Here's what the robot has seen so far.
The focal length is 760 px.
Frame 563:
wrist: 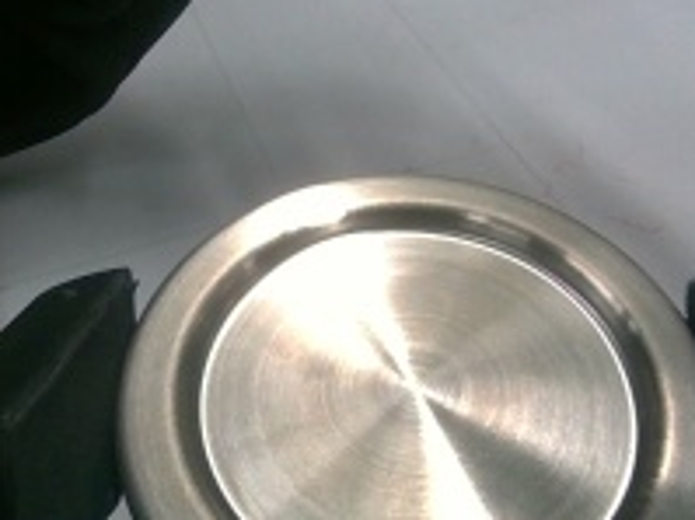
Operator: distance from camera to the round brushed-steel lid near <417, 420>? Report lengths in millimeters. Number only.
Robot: 80
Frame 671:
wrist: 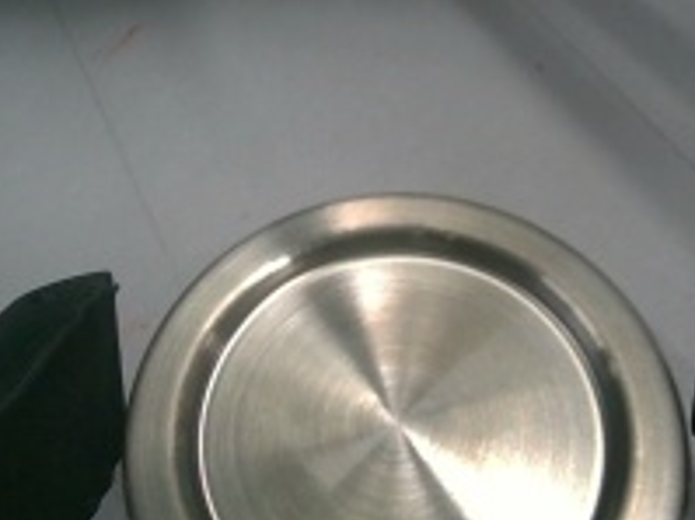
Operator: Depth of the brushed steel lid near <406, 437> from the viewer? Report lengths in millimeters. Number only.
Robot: 82
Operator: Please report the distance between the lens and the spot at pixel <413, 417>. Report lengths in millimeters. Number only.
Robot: 84
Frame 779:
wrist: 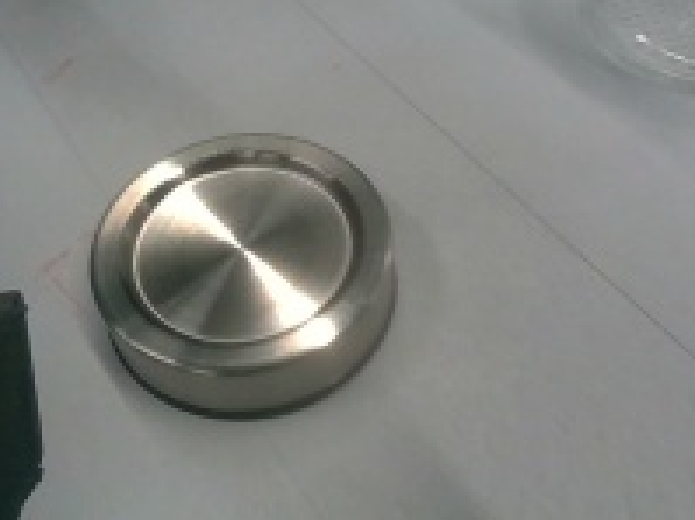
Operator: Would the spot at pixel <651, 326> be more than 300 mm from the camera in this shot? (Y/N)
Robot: N
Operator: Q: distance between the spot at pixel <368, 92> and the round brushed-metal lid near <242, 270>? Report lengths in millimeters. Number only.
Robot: 87
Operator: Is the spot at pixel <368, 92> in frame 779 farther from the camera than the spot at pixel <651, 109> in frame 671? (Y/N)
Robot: Y
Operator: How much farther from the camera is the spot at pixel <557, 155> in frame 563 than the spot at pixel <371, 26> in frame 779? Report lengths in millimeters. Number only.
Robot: 45
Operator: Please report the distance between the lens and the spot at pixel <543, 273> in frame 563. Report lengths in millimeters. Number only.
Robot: 90
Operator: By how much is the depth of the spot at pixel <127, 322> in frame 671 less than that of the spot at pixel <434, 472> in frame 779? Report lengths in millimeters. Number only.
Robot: 35
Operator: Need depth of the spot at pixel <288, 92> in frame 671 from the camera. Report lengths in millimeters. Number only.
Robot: 156
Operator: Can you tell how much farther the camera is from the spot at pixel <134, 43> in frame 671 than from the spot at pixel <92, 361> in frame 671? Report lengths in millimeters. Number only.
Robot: 83
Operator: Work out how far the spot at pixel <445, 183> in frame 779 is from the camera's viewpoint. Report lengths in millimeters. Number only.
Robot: 213
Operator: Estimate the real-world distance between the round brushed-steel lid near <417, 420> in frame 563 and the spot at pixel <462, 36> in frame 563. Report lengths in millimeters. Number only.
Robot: 309
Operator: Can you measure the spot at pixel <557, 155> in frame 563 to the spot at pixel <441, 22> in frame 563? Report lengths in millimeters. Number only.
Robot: 107
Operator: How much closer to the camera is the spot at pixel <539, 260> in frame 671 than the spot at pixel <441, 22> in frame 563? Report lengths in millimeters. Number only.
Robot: 276
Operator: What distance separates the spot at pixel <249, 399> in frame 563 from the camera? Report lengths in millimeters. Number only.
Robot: 82
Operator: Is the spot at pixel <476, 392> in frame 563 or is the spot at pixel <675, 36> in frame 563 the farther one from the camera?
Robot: spot at pixel <675, 36> in frame 563
